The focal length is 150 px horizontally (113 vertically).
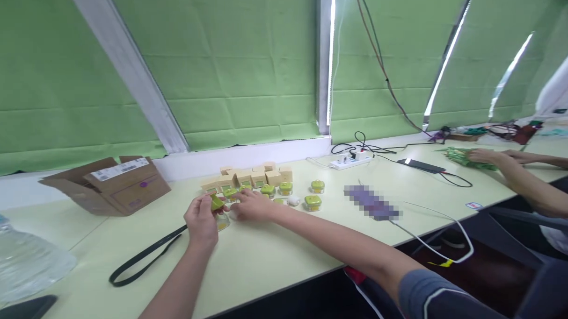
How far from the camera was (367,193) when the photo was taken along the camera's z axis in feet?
1.48

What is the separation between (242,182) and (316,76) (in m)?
0.76

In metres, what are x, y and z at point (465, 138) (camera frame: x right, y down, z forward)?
(1.223, -0.191, 0.939)

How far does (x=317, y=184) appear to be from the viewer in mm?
514

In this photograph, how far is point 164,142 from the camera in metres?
0.70

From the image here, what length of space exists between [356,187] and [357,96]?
644 millimetres

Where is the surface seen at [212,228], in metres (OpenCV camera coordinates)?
(-0.142, 0.183, 0.308)

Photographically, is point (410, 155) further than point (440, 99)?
No

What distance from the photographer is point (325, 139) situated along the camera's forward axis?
839mm

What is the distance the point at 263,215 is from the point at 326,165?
474 millimetres

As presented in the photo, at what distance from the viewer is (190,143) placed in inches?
29.83

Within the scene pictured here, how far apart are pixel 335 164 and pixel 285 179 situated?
0.894 ft

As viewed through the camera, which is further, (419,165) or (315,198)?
(419,165)

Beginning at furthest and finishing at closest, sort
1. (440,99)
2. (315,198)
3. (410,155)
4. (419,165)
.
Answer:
(440,99) → (410,155) → (419,165) → (315,198)

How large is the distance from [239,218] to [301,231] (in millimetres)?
211

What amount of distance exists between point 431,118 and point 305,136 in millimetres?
910

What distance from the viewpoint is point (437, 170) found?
59.8 cm

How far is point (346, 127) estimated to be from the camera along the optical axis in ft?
2.80

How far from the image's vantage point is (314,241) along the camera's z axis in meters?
0.28

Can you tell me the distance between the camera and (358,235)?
25.1cm

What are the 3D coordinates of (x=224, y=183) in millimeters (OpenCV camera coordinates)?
(-218, 119, 566)

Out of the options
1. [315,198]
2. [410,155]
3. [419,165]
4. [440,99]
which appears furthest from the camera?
[440,99]
